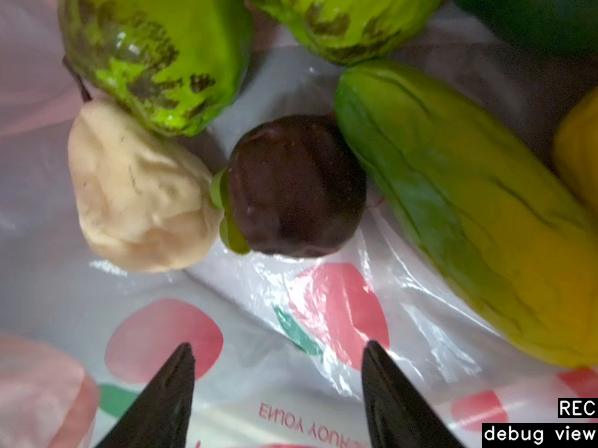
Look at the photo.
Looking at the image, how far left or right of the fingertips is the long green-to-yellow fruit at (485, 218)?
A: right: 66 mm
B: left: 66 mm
A
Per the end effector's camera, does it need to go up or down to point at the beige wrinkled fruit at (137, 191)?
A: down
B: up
B
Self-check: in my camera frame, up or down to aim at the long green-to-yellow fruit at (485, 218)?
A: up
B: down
A
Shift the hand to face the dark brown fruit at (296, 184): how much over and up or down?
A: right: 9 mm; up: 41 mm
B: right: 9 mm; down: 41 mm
A
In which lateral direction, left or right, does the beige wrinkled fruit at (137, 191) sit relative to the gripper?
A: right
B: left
B
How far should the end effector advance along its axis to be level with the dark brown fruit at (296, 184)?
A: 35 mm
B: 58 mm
A
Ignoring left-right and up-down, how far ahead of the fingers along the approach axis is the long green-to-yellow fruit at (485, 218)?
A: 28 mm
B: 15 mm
B
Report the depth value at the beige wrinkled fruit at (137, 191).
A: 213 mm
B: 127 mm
B
